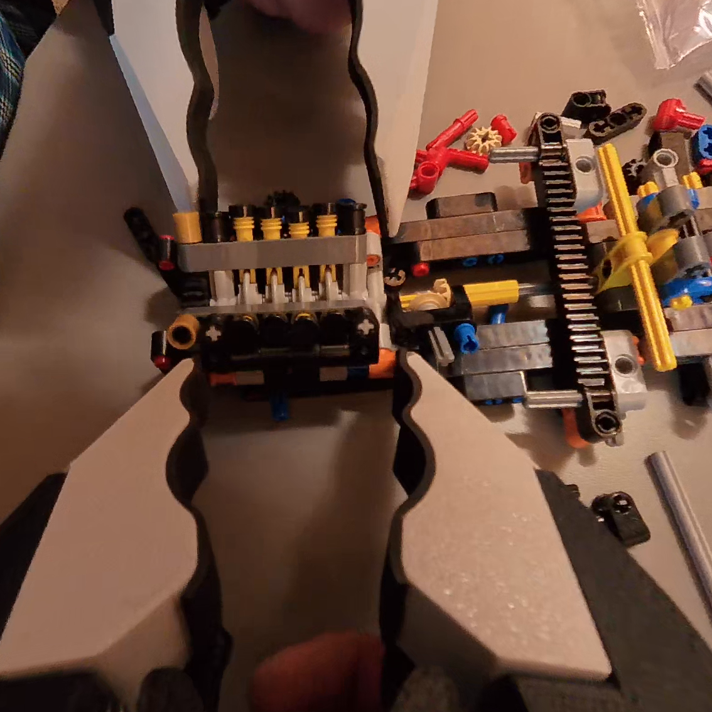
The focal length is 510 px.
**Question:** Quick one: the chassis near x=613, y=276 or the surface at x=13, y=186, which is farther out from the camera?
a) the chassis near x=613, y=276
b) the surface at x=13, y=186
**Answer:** b) the surface at x=13, y=186

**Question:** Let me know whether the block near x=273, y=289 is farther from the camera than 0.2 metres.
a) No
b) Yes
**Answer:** a) No

